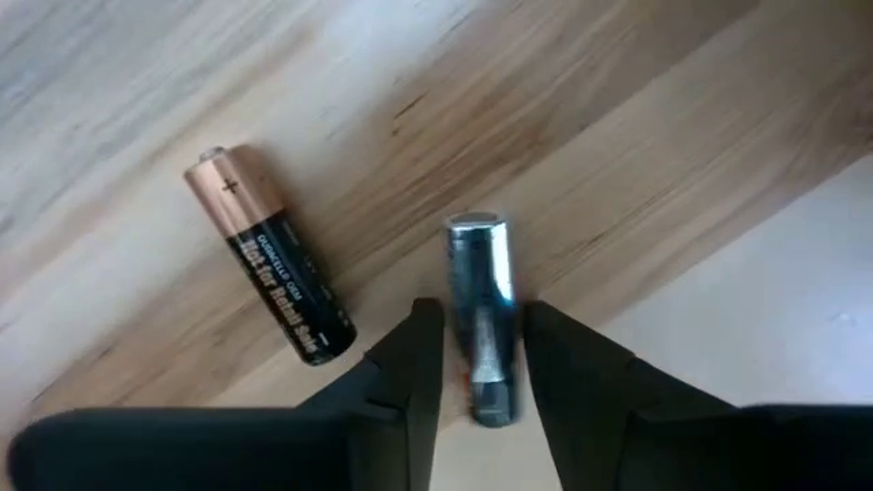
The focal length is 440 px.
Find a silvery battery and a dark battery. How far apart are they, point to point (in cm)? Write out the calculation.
Silvery battery: at (483, 295), depth ≈ 9.4 cm
Dark battery: at (228, 182), depth ≈ 8.5 cm
Gap in the image plane ≈ 5.5 cm
Depth gap = 9.4 - 8.5 = 0.9 cm
Total distance = √(gap in the image plane² + depth gap²) = √(5.5² + 0.9²) = 5.6 cm
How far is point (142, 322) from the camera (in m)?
0.10
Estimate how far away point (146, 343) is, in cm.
10.1
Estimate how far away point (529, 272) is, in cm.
9.6
